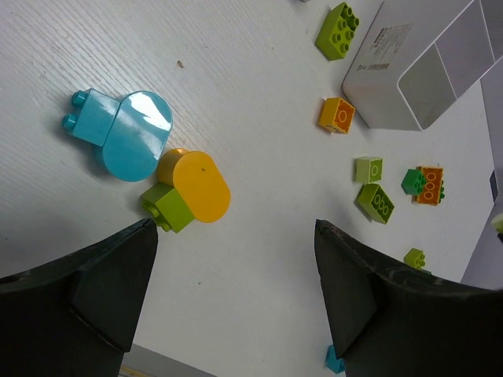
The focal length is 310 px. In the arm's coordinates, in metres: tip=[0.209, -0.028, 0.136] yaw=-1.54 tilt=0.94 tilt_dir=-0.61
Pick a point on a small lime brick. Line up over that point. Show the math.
Small lime brick: pixel (161, 199)
Going straight down, the gripper lands at: (139, 189)
Gap right in the picture ≈ 0.006 m
Gap up in the picture ≈ -0.004 m
Picture right, in the arm's axes = (cos(yaw), sin(yaw)) = (cos(-1.54), sin(-1.54)) = (0.031, -1.000)
Picture up, in the arm's axes = (-sin(yaw), cos(yaw)) = (1.000, 0.031)
Move = gap right × picture right + gap up × picture up = 0.006 × (0.031, -1.000) + (-0.004) × (1.000, 0.031) = (-0.004, -0.006) m
New position = tip + move = (0.209, -0.028) + (-0.004, -0.006) = (0.205, -0.034) m
Distance to move = √((-0.004)² + (-0.006)²) = 0.007 m
Lined up before moving (within 0.02 m)? 0.007 < 0.02, so yes
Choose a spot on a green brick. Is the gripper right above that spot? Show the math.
Green brick: pixel (374, 200)
Going straight down, the gripper lands at: (139, 189)
Gap right in the picture ≈ 0.309 m
Gap up in the picture ≈ -0.046 m
Picture right, in the arm's axes = (cos(yaw), sin(yaw)) = (cos(-1.54), sin(-1.54)) = (0.031, -1.000)
Picture up, in the arm's axes = (-sin(yaw), cos(yaw)) = (1.000, 0.031)
Move = gap right × picture right + gap up × picture up = 0.309 × (0.031, -1.000) + (-0.046) × (1.000, 0.031) = (-0.036, -0.310) m
New position = tip + move = (0.209, -0.028) + (-0.036, -0.310) = (0.173, -0.338) m
Distance to move = √((-0.036)² + (-0.310)²) = 0.312 m
Lined up (within 0.02 m)? 0.312 ≥ 0.02, so no
